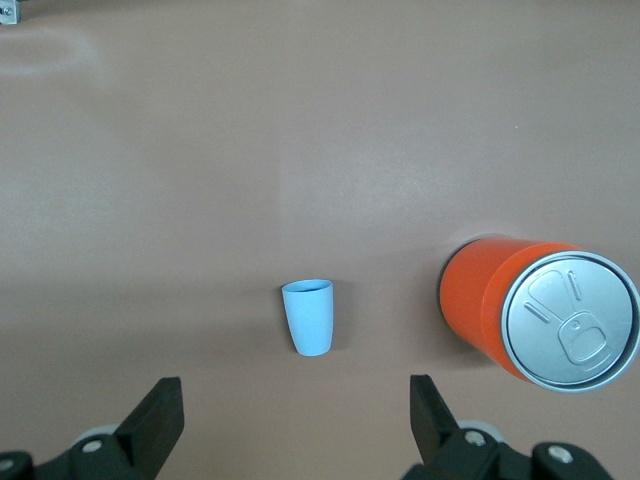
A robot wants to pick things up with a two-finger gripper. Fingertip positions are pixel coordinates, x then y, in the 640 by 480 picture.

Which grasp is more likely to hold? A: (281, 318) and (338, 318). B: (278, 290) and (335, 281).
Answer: A

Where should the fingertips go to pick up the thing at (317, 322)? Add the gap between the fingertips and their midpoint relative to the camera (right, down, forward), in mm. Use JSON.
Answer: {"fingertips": [[282, 322], [339, 317]], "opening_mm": 90, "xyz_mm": [-19, 123, 608]}

